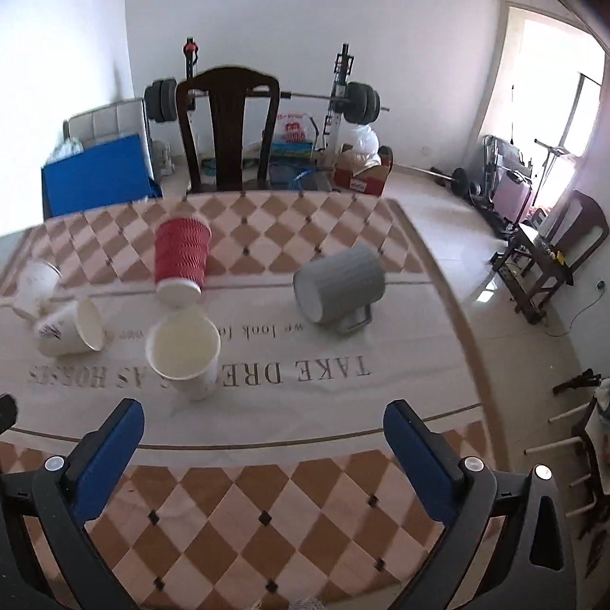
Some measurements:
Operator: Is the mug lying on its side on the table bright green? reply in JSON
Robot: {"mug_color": "grey", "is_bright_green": false}
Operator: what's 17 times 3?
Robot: 51
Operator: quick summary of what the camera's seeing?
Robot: A gripper is open over a table with several cups and a mug on a diamond-patterned tablecloth, with chairs and a barbell in the room behind.
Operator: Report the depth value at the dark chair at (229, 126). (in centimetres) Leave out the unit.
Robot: 101.4
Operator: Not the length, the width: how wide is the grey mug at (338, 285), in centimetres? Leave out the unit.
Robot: 12.8
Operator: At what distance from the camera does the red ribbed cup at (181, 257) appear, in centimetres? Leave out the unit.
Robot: 37.4
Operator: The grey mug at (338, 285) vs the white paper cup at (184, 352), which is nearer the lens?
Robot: white paper cup
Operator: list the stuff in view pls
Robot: I can see paper cups, a red ribbed cup, a grey mug, a patterned tablecloth, wooden chairs, a barbell and a blue panel.
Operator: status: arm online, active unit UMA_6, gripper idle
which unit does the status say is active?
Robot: The active unit is UMA_6.
